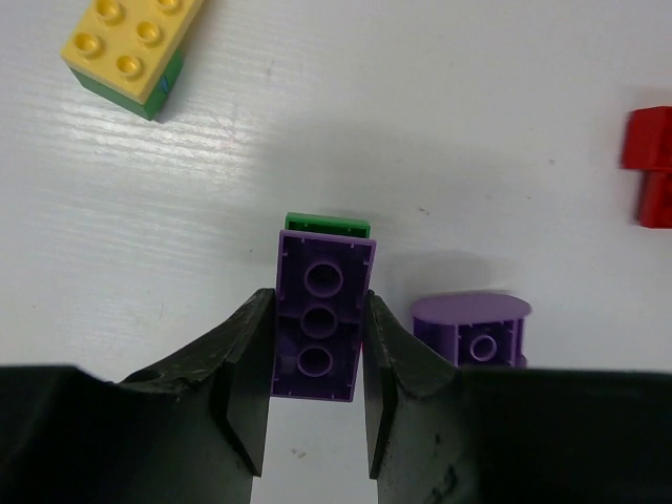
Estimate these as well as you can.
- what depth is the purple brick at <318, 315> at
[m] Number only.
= 0.143
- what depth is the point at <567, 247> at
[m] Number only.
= 0.239
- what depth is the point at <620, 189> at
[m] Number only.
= 0.235
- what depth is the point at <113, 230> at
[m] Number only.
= 0.205
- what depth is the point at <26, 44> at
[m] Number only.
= 0.183
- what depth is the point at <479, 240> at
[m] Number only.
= 0.231
